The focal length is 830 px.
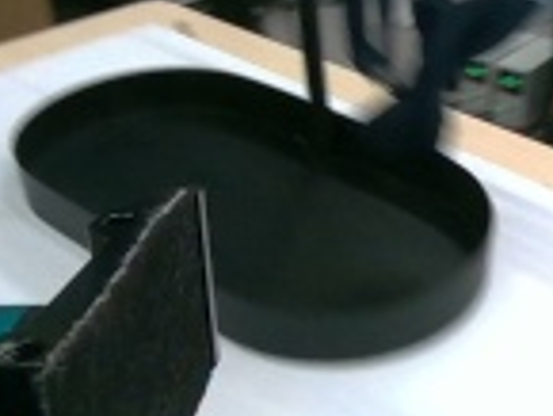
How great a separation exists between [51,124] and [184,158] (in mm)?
83

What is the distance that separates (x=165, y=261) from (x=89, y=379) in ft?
0.067

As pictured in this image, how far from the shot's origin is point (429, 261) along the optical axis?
16.32 inches

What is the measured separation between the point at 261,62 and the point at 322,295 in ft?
1.045

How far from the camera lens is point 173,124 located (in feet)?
1.842

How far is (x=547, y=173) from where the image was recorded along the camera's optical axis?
0.518 metres

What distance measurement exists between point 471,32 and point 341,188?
0.154 m

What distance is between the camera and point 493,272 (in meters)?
0.407

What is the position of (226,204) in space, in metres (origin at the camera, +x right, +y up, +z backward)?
(-0.026, 0.002, -0.478)

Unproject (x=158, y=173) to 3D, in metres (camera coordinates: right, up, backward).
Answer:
(-0.067, 0.020, -0.509)

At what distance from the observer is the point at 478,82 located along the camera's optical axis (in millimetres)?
1837

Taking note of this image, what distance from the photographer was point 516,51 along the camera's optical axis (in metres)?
1.873

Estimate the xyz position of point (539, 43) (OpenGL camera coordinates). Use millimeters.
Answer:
(631, 395, -1915)

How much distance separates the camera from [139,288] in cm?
8.7

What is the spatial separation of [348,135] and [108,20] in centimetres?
36.2

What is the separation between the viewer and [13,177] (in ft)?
1.716

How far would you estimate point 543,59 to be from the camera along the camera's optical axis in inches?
70.87

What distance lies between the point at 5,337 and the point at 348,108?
53.4cm
